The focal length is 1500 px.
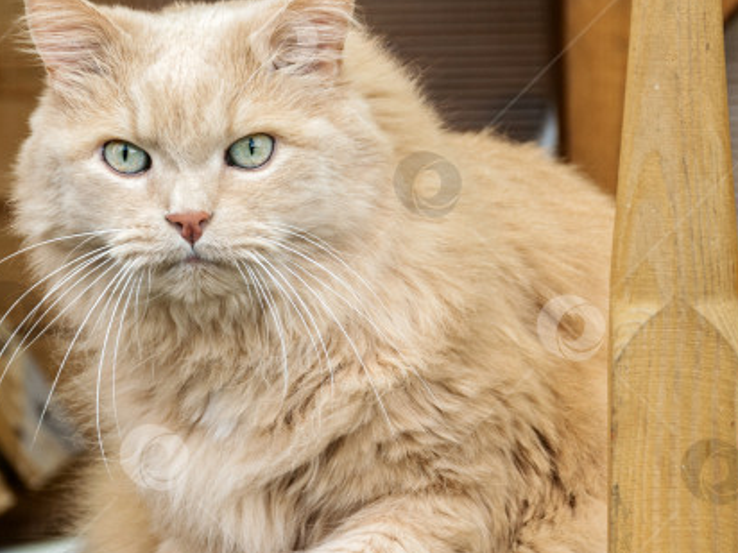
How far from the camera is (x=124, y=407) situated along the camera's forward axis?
72.8 inches

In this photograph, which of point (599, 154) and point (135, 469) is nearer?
point (135, 469)

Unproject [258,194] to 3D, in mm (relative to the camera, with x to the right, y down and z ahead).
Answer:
(-124, -92, 1682)

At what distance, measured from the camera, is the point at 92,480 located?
220 centimetres

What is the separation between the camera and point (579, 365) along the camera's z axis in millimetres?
1849

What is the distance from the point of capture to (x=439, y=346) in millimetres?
1723

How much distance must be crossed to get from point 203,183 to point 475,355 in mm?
370

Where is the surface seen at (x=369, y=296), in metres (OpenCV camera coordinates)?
(0.00, 0.02, 1.74)

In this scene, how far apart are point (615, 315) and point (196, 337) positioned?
592 millimetres

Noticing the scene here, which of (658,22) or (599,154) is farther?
(599,154)

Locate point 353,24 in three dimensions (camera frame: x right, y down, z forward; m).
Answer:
(-0.02, -0.31, 1.85)

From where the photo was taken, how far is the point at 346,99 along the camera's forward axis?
5.89ft

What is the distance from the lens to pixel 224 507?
176 cm

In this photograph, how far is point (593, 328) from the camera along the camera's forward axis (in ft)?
6.17

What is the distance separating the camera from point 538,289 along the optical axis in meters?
1.86

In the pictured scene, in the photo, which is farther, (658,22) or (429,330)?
(429,330)

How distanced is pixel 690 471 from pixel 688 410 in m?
0.06

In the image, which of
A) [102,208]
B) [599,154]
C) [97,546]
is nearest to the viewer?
[102,208]

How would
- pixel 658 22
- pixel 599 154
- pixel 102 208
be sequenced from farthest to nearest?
1. pixel 599 154
2. pixel 102 208
3. pixel 658 22

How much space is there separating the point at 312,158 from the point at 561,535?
1.72ft

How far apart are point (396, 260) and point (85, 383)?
18.7 inches

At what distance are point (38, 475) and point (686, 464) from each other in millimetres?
2342

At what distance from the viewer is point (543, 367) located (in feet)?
5.85
